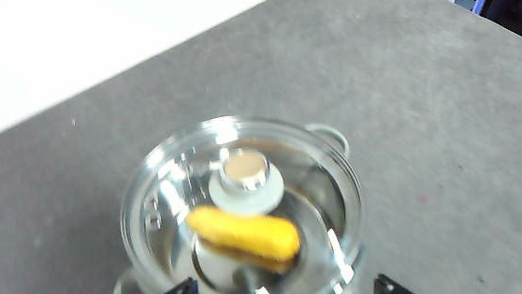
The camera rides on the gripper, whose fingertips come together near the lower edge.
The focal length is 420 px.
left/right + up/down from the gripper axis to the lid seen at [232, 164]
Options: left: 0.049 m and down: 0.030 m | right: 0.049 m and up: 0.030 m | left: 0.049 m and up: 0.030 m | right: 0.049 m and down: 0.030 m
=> left: 0.049 m and down: 0.030 m
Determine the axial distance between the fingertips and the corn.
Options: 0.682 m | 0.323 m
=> 0.323 m
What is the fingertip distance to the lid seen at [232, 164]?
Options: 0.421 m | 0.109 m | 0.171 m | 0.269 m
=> 0.269 m
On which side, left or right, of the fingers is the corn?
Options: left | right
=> left
